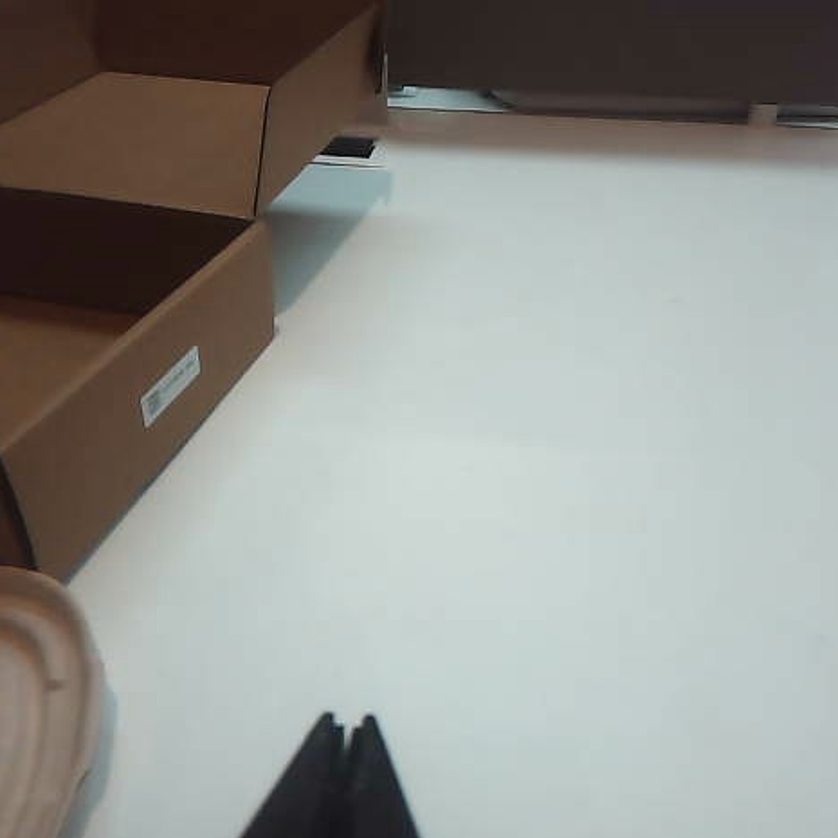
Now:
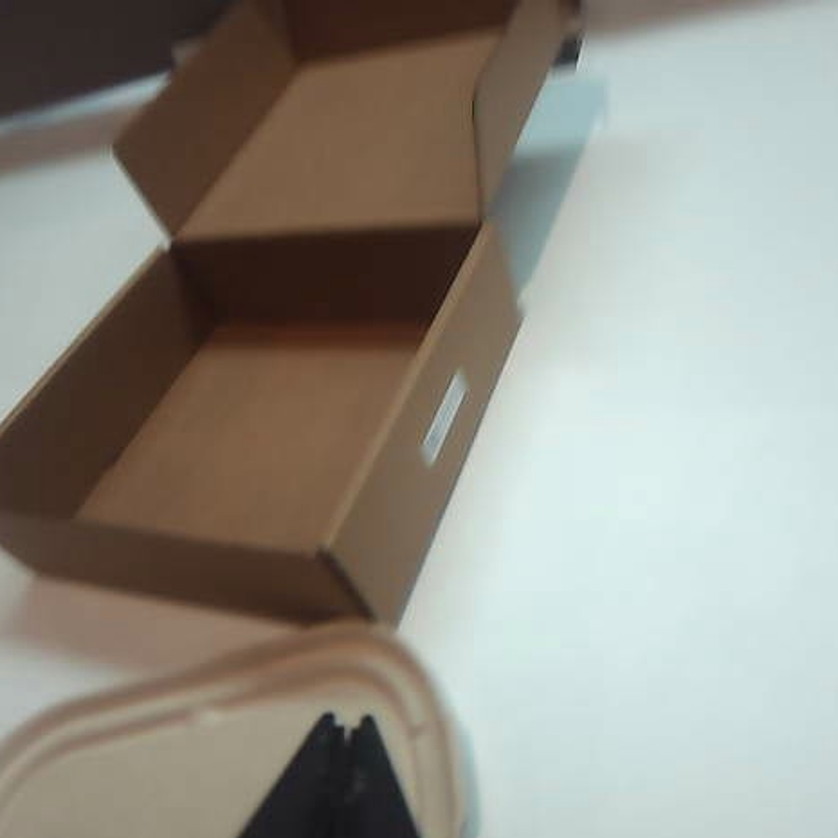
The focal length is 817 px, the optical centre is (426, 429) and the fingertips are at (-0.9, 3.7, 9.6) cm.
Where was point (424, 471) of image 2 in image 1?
[137, 427]
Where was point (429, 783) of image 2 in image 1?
[55, 738]
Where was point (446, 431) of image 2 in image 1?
[170, 399]
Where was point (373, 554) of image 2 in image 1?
[56, 496]
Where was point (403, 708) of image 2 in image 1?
[44, 662]
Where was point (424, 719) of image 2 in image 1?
[66, 674]
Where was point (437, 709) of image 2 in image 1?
[84, 661]
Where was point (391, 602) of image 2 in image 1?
[64, 558]
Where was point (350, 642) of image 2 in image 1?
[1, 590]
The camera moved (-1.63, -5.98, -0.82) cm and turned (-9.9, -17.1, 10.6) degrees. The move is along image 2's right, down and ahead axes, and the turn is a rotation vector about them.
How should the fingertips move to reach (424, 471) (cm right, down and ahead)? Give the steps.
Match in image 1: (137, 427)
Lens distortion: small
With the camera's turn undone = (137, 427) rotated by (9.9, 17.1, -10.6) degrees = (381, 317)
Parallax in y = 317 - 471 = -154 px
Pixels from centre = 317 - 429 = -112 px
Depth = (focal length * move down - pixels from centre * move ahead) / parallax = (817 * (-5.98) - (-112) * (-0.82)) / (-154) = (-4885.66 - 91.84) / (-154) = -4977.5 / (-154) = 32.3 cm
Right of the camera = (x - centre x) * depth / focal length = (424 - 426) * 32.3 / 817 = -0.1 cm
Down from the camera = (y - centre y) * depth / focal length = (471 - 429) * 32.3 / 817 = 1.7 cm
From the fingertips = (right, down, depth) - fingertips = (-0.1, 1.7, 32.3) - (-0.9, 3.7, 9.6) = (0.8, -2.0, 22.7) cm
If I closed now, would that point be between the fingertips? no
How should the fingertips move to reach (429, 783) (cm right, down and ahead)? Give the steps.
Match in image 1: (55, 738)
Lens distortion: small
With the camera's turn undone = (55, 738) rotated by (9.9, 17.1, -10.6) degrees = (373, 603)
Parallax in y = 603 - 783 = -180 px
Pixels from centre = 603 - 429 = 174 px
Depth = (focal length * move down - pixels from centre * move ahead) / parallax = (817 * (-5.98) - 174 * (-0.82)) / (-180) = (-4885.66 - (-142.68)) / (-180) = -4742.98 / (-180) = 26.3 cm
Right of the camera = (x - centre x) * depth / focal length = (429 - 426) * 26.3 / 817 = 0.1 cm
Down from the camera = (y - centre y) * depth / focal length = (783 - 429) * 26.3 / 817 = 11.4 cm
From the fingertips = (right, down, depth) - fingertips = (0.1, 11.4, 26.3) - (-0.9, 3.7, 9.6) = (1.0, 7.7, 16.7) cm
If I closed now, would that point be between the fingertips? no
